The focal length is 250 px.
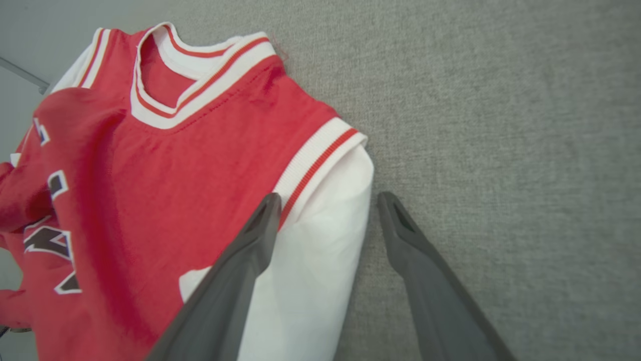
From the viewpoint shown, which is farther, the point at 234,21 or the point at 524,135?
the point at 234,21

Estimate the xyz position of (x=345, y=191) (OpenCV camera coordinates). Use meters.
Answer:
(0.010, 0.005, 0.093)

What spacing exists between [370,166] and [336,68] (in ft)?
0.179

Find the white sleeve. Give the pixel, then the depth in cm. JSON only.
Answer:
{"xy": [321, 251], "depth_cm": 9.2}

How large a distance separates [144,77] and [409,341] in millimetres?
231

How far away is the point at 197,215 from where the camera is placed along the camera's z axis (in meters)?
0.120

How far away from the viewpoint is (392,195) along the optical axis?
9.2cm

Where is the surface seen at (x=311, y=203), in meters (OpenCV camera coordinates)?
(-0.003, 0.010, 0.099)

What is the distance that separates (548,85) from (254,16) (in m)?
0.159

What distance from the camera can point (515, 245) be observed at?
0.251 feet

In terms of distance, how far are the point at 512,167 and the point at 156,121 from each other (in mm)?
179

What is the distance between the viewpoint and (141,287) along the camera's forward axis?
115 mm

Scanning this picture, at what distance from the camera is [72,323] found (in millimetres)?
116

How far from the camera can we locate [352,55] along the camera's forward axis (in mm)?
115

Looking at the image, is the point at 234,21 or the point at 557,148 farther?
the point at 234,21

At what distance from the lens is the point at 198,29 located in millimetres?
182

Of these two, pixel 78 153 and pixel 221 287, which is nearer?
pixel 221 287

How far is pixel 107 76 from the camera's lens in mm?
208
